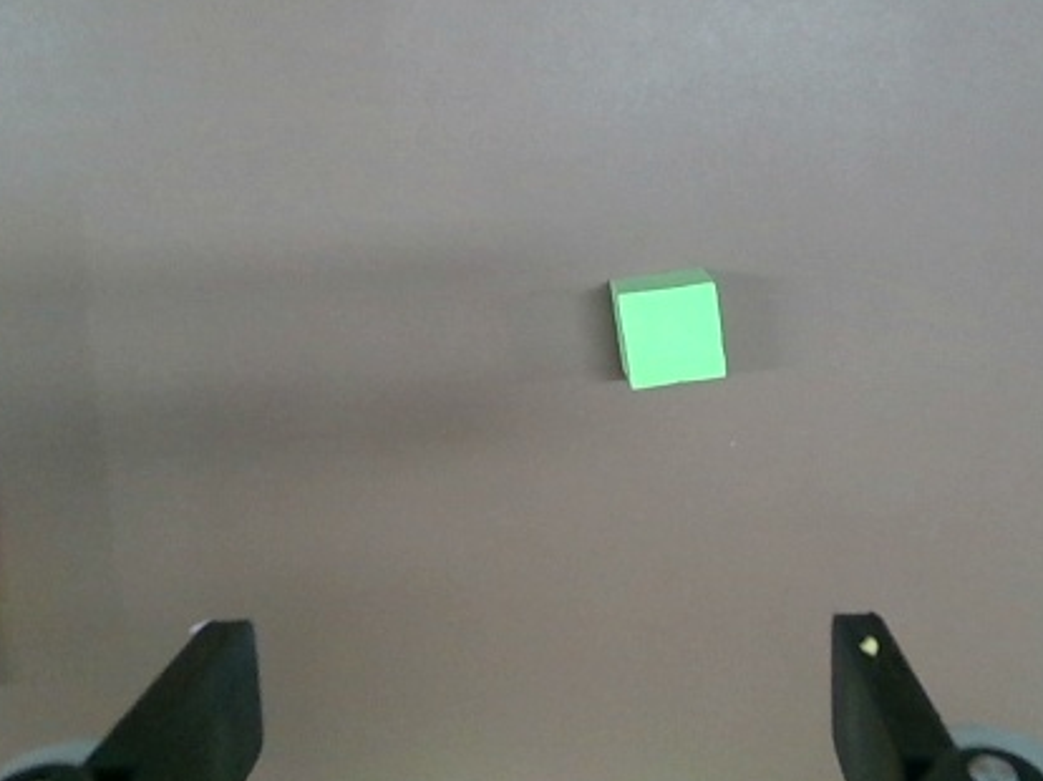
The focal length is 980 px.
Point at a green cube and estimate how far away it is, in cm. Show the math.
Location: (671, 333)
Edge pixels: (662, 276), (677, 381)
Apparent size = sqrt((677 - 662)^2 + (381 - 276)^2) = 106 px
Actual size ≈ 6.4 cm
Depth = focal length * actual size / apparent size = 980 * 6.4 / 106 = 59.2 cm
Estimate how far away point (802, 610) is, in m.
0.680
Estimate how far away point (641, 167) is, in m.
0.625
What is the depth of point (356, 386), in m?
0.642
